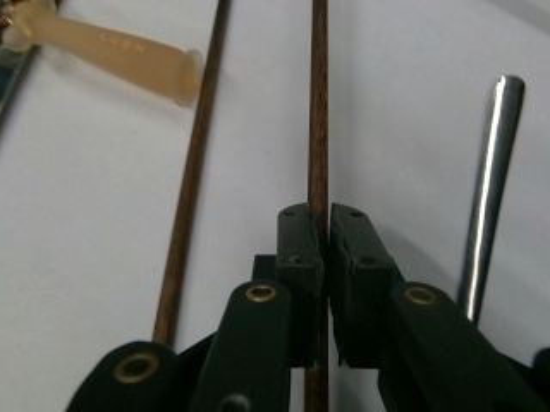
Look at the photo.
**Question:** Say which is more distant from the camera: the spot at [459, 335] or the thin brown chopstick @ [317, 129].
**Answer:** The thin brown chopstick @ [317, 129].

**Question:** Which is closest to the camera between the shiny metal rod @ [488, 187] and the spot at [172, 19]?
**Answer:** The shiny metal rod @ [488, 187].

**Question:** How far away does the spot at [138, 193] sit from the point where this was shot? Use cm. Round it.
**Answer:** ~14 cm.

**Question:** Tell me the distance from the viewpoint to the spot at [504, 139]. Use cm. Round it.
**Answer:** ~12 cm.

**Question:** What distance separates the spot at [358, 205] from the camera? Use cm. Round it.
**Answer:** ~12 cm.

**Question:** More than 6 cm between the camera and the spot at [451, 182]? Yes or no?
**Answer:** Yes.

